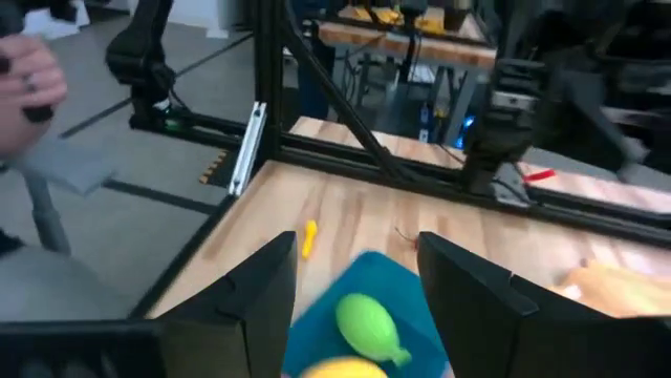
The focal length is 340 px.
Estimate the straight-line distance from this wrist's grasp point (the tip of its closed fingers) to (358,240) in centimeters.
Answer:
37.2

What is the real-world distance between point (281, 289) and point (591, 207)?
66.0 centimetres

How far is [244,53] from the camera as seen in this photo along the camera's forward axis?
11.571 feet

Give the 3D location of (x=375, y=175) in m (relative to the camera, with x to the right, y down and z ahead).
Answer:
(0.071, -0.020, 0.583)

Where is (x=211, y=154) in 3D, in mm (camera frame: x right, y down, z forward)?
(-748, -200, 2080)

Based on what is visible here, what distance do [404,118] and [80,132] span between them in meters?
2.09

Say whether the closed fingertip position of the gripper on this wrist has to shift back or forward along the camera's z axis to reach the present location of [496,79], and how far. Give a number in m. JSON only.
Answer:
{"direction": "forward", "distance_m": 0.148}

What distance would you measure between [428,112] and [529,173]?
1779 millimetres

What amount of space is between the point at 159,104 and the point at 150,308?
406mm

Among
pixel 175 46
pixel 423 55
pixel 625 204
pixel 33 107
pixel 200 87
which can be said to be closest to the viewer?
pixel 33 107

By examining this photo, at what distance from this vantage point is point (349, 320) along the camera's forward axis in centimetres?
33.0

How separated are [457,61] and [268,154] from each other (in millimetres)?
1115

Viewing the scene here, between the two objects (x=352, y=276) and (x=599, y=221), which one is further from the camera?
(x=599, y=221)

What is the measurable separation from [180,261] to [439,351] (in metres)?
0.31

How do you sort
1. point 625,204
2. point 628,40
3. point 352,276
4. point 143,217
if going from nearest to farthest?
1. point 628,40
2. point 352,276
3. point 625,204
4. point 143,217

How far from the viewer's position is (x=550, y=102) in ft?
0.78

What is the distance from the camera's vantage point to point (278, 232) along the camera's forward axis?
18.66 inches

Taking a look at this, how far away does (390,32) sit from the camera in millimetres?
1460

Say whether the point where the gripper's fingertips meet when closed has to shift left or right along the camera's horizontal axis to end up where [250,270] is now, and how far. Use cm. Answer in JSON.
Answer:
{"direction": "left", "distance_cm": 2.9}

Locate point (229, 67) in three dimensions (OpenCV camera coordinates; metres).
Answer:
(-0.970, -1.107, 3.149)

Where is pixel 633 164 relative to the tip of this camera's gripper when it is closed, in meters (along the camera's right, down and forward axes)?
(0.155, -0.031, 0.077)

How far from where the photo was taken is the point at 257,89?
0.55 meters

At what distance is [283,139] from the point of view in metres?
0.64

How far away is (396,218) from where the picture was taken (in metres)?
0.52

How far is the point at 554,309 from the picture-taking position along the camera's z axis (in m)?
0.06

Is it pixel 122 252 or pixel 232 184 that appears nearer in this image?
pixel 232 184
